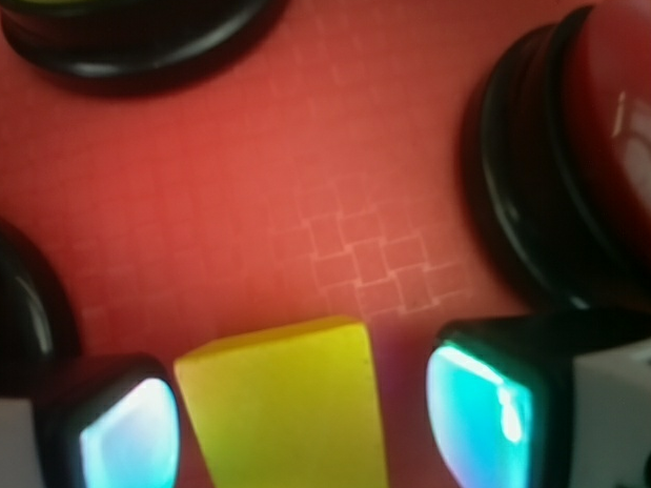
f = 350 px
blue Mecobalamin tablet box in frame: No.
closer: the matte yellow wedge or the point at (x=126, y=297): matte yellow wedge
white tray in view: No.
